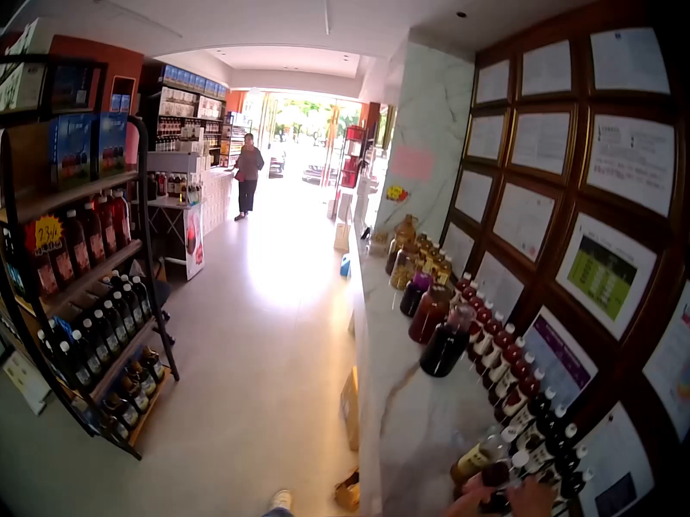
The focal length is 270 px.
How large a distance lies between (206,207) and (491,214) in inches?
129.77

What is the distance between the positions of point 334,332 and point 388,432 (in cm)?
163.3

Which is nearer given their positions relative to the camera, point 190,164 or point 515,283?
point 515,283

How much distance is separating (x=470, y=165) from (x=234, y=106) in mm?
4534

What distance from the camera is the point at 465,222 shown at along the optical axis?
1.495 metres

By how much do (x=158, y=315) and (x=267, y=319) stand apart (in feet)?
3.412

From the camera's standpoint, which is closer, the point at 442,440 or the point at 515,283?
the point at 442,440

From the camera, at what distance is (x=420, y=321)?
1.062 meters

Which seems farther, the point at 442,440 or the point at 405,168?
the point at 405,168

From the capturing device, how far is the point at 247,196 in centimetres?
402.8

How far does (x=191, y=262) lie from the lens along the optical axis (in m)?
2.288

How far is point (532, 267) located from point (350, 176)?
11.995 ft

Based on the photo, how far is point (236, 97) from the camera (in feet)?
13.330

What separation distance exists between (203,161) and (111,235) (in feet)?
7.927

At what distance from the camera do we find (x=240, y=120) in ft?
14.876

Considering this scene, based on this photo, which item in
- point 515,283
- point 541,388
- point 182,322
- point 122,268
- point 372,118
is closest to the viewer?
point 541,388

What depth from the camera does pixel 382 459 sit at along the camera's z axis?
1.891 feet

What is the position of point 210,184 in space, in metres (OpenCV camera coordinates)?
(-1.784, -0.993, 3.117)

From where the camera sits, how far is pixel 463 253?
148.8 centimetres

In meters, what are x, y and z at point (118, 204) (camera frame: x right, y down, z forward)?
(-0.926, -0.220, 0.785)

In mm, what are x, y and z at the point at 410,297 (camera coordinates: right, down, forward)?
(306, 182, 1216)

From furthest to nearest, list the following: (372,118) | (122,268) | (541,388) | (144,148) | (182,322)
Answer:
(372,118), (182,322), (122,268), (144,148), (541,388)

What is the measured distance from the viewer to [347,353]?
2.246m
